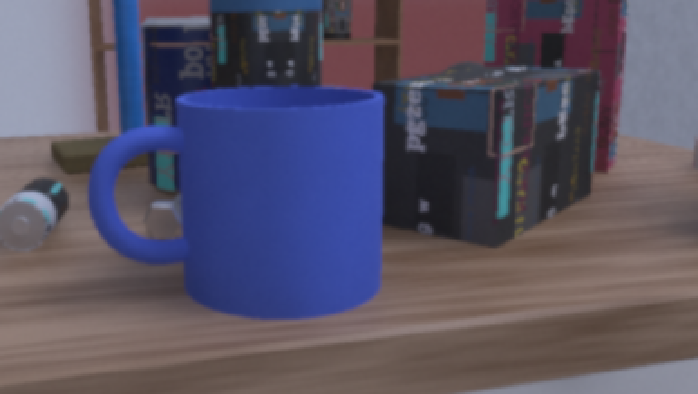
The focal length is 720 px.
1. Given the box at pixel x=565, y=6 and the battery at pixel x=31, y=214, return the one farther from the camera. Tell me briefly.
The box, it's more distant.
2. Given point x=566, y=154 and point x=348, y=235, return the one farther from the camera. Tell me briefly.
Point x=566, y=154, it's more distant.
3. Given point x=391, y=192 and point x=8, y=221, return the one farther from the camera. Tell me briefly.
Point x=391, y=192, it's more distant.
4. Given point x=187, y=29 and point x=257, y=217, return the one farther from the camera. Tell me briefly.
Point x=187, y=29, it's more distant.
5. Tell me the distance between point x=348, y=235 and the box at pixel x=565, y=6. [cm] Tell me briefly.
Just about 31.3 centimeters.
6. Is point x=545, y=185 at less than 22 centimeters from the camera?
No.
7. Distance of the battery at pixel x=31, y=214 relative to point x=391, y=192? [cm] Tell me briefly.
I get 18.1 centimeters.
